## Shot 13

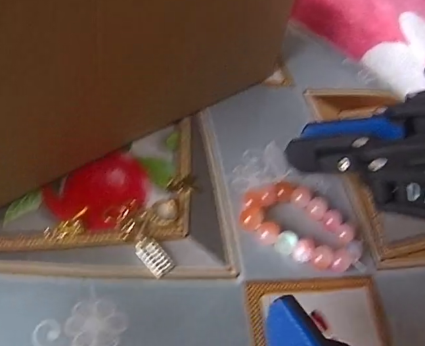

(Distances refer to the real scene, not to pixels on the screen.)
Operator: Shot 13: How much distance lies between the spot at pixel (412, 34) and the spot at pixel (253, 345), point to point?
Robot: 340 mm
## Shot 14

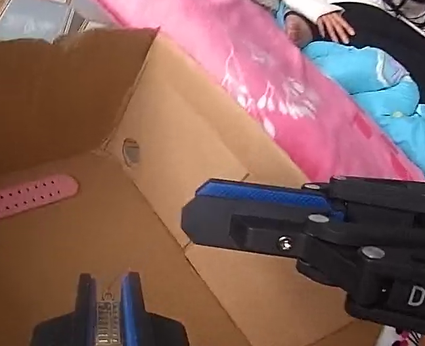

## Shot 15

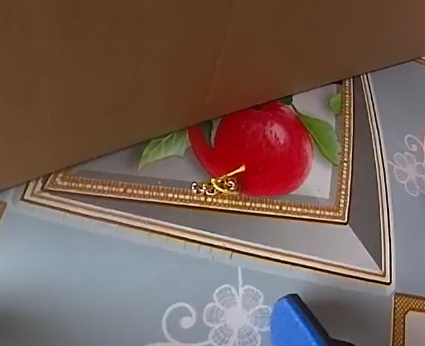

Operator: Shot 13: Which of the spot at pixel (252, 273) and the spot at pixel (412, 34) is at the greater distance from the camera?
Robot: the spot at pixel (412, 34)
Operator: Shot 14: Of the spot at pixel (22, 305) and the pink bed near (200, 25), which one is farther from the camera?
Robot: the pink bed near (200, 25)
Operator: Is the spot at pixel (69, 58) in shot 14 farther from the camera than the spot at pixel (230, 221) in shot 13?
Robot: yep
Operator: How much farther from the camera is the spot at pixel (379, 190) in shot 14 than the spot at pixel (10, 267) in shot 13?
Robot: 32 mm
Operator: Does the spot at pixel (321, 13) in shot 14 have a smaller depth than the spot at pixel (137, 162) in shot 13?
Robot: nope
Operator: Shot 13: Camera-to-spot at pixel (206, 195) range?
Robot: 187 mm
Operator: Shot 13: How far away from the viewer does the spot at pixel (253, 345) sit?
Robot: 141 mm
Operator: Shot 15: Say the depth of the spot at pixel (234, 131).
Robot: 152 mm
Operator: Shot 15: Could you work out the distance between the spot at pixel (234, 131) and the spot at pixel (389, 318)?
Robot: 88 mm
